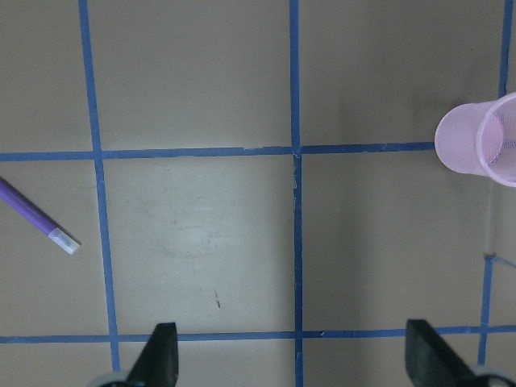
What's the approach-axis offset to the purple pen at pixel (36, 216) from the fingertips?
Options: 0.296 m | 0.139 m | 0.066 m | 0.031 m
0.296 m
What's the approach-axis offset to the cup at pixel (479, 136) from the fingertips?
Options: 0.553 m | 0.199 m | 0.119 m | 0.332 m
0.199 m
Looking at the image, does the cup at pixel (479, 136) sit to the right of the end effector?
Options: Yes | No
Yes
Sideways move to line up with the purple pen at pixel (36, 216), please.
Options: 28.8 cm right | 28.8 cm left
28.8 cm left
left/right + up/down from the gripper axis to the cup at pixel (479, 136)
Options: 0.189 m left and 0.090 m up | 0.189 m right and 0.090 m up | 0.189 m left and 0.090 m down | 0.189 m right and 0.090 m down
0.189 m right and 0.090 m up
